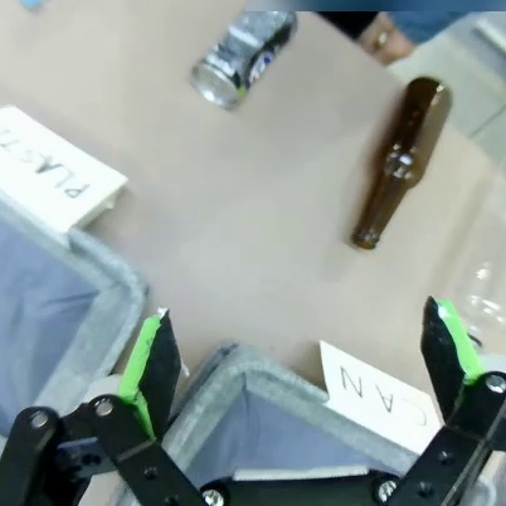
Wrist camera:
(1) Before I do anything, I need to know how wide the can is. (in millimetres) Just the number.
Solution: 52
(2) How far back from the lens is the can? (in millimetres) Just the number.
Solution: 405
